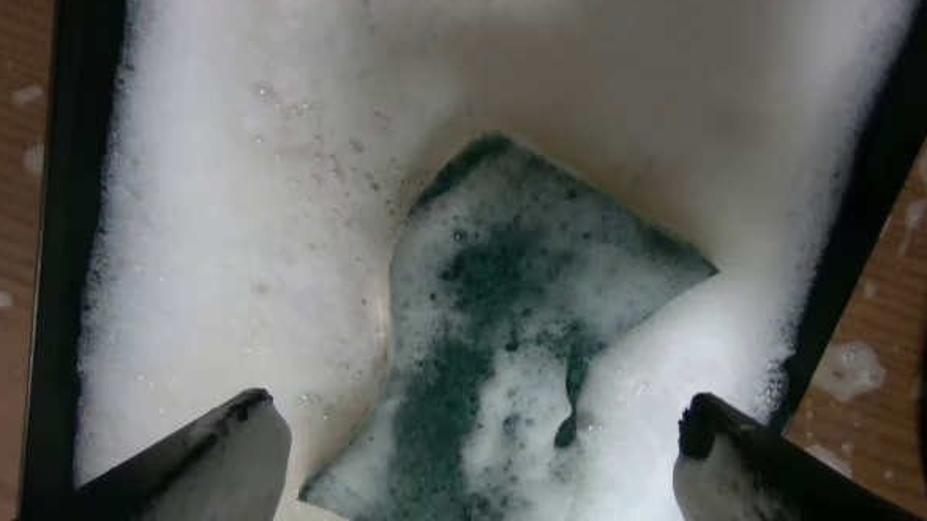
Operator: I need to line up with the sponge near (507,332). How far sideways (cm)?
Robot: 0.9 to the right
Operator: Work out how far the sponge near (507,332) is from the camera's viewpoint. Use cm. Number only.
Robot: 14.2
